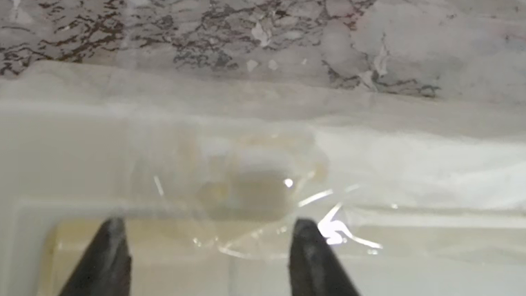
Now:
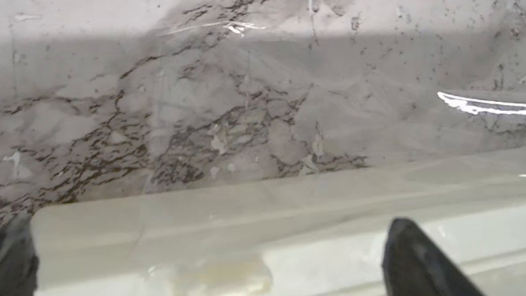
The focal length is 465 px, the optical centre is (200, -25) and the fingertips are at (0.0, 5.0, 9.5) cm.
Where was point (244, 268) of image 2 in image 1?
[290, 144]
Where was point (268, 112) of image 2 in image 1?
[325, 9]
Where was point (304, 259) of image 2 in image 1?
[372, 159]
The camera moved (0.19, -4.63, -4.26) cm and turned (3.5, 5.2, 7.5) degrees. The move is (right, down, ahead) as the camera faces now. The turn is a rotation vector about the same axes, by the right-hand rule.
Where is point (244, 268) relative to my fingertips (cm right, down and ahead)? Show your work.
In image 1: (290, 144)
Lens distortion: small, but non-square pixels can throw off triangulation
Depth by eye ≈ 15.2 cm
Right of the camera ≈ 1.4 cm
Down from the camera ≈ 8.9 cm
Offset = (right, down, depth) − fingertips = (1.4, 8.9, 15.2) − (0.0, 5.0, 9.5) = (1.4, 3.9, 5.7) cm
Would the fingertips close on that exact spot? no
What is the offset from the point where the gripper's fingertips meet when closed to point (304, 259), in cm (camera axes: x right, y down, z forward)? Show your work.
In image 1: (372, 159)
Lens distortion: small, but non-square pixels can throw off triangulation
Depth by eye ≈ 15.9 cm
Right of the camera ≈ 3.5 cm
Down from the camera ≈ 9.1 cm
Offset = (right, down, depth) − fingertips = (3.5, 9.1, 15.9) − (0.0, 5.0, 9.5) = (3.5, 4.1, 6.4) cm
Would the fingertips close on that exact spot? no
